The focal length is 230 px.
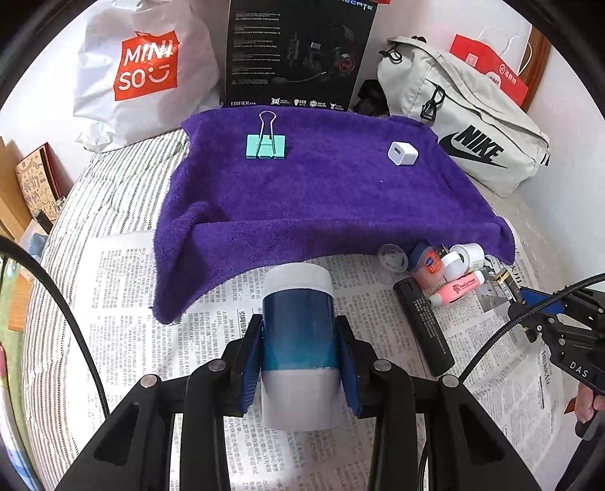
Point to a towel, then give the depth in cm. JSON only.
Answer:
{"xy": [321, 204], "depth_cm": 20.5}

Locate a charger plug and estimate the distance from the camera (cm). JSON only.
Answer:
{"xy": [403, 154], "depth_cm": 25.2}

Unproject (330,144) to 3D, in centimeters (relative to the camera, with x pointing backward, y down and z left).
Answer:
(-26.8, -15.1, -4.1)

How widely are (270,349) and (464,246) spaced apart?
195mm

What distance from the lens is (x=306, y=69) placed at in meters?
0.264

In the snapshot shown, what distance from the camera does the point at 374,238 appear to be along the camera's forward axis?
6.49 inches

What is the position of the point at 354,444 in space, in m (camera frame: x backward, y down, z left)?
(-0.106, 0.111, -0.034)

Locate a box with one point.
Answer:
(299,53)

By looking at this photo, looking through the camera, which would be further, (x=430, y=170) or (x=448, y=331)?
(x=430, y=170)

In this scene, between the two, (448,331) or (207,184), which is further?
(207,184)

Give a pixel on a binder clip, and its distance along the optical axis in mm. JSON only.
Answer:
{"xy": [266, 145], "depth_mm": 227}

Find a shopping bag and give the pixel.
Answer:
(148, 71)

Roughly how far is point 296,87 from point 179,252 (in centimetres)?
32.5

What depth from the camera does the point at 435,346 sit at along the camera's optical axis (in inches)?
5.45

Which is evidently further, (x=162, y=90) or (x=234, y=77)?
(x=234, y=77)

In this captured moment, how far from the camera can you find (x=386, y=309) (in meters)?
0.163

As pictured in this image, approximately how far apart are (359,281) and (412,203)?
0.126 meters

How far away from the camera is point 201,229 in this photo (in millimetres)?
133

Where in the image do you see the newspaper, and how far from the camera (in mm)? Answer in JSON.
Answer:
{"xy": [124, 302], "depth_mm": 134}

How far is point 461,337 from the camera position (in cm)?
15.5

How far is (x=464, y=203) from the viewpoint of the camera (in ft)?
0.784

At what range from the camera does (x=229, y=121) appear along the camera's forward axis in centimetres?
23.7

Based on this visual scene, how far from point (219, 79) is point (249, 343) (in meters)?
0.371
